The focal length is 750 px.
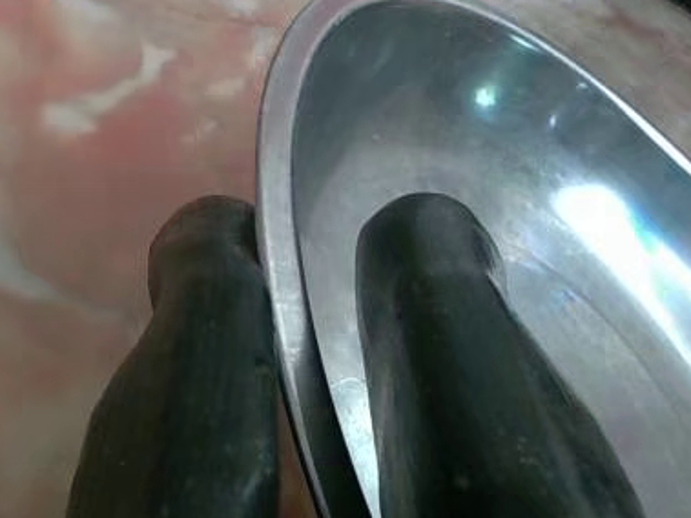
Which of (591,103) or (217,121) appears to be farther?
(217,121)

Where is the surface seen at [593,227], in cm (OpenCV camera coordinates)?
(7.0, -1.0, 22.1)

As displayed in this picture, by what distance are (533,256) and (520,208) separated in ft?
0.04

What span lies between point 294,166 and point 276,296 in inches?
1.27

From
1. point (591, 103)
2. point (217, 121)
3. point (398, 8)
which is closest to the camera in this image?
point (398, 8)

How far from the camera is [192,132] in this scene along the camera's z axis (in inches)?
9.13

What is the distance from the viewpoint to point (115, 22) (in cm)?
24.9

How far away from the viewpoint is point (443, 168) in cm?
18.9

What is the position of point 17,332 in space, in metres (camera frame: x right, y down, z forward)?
(-0.070, 0.016, 0.153)

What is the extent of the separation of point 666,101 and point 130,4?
1.446 feet

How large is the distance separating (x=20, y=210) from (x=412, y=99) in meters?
0.10

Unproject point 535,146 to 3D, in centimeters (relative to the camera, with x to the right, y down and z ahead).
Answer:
(5.2, -3.2, 21.2)

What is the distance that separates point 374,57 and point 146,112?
95mm

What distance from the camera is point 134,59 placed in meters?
0.24

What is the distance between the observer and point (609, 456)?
0.07 meters

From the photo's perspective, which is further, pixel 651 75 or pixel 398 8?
pixel 651 75

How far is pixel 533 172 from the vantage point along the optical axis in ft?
0.70

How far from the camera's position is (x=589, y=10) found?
652 millimetres

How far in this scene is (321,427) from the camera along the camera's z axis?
80 millimetres

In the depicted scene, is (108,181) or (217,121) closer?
(108,181)

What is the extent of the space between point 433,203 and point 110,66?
0.17 metres

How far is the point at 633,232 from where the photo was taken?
225 mm

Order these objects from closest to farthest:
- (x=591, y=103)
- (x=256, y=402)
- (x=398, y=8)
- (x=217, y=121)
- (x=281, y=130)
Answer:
(x=256, y=402), (x=281, y=130), (x=398, y=8), (x=591, y=103), (x=217, y=121)
